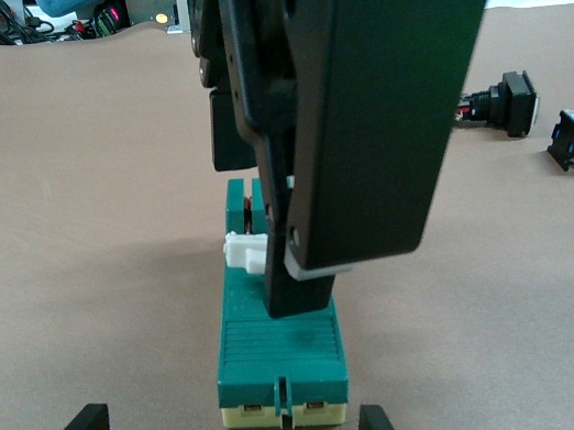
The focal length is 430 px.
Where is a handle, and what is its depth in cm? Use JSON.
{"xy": [243, 251], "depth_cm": 15.5}
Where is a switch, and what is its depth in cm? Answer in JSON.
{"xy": [283, 351], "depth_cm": 14.6}
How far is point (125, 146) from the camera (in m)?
0.345
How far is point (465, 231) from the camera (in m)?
0.239
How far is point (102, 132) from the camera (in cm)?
37.1
